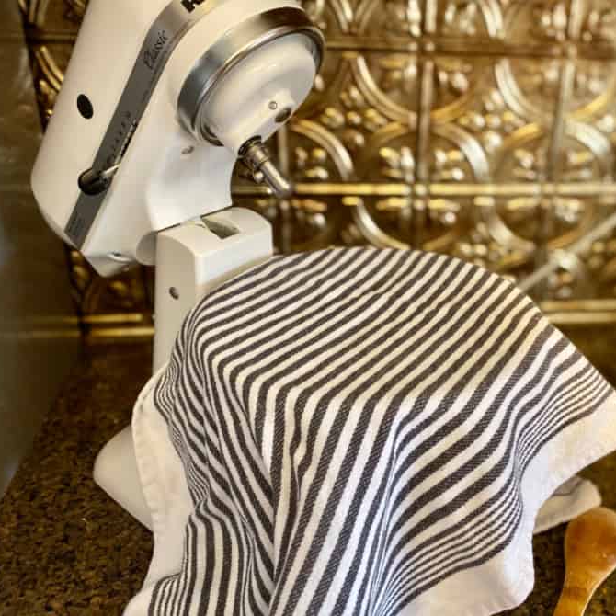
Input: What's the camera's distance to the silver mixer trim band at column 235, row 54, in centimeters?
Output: approx. 75.5 centimeters
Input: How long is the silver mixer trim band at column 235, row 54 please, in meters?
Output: approx. 0.120 meters
